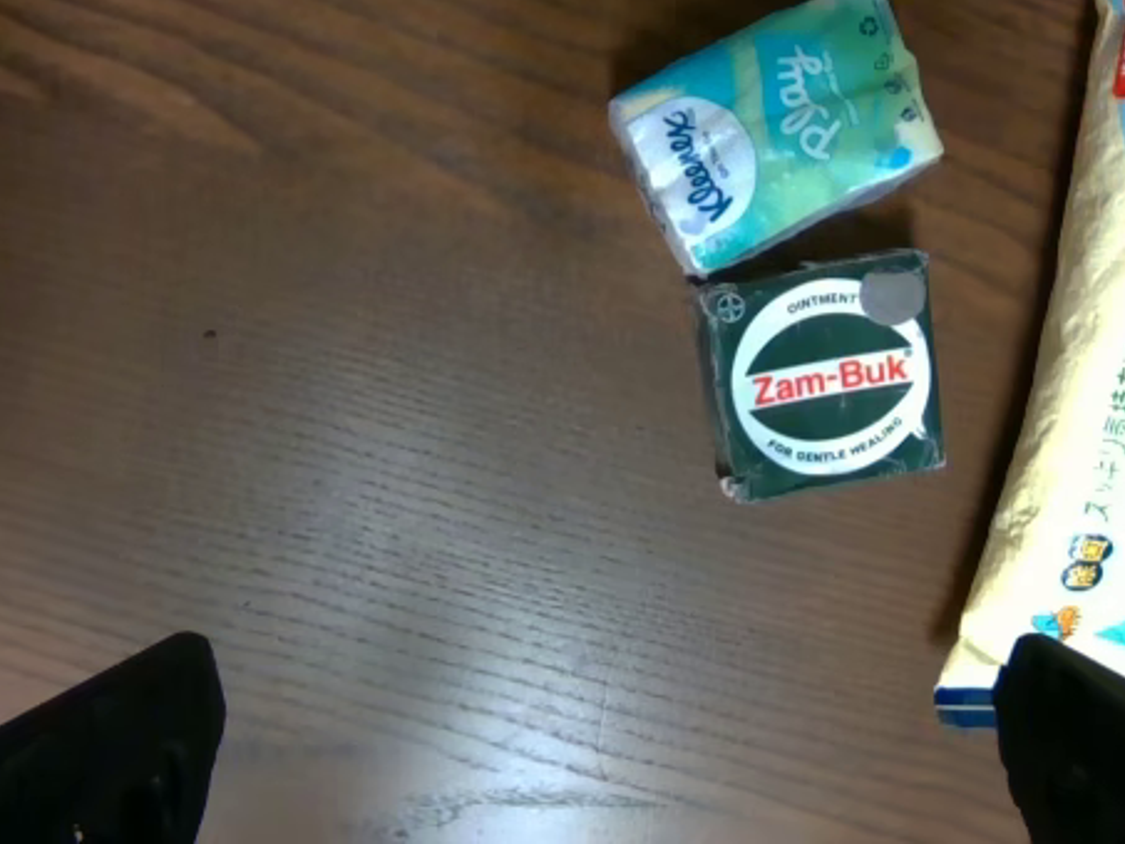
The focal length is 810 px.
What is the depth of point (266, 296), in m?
0.24
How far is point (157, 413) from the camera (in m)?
0.24
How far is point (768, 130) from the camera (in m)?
0.20
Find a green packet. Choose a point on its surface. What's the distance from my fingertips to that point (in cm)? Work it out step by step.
Where the fingertips would meet: pixel (595, 684), depth ≈ 9.5 cm
Green packet: pixel (776, 127), depth ≈ 20.3 cm
Forward = object depth - fingertip depth = 20.3 - 9.5 = 10.8 cm
Right of the fingertips ≈ 4.5 cm
Down from the fingertips ≈ -10.2 cm
Straight-line distance = sqrt(forward^2 + right^2 + down^2) = sqrt(10.8^2 + 4.5^2 + (-10.2)^2) = 15.5 cm
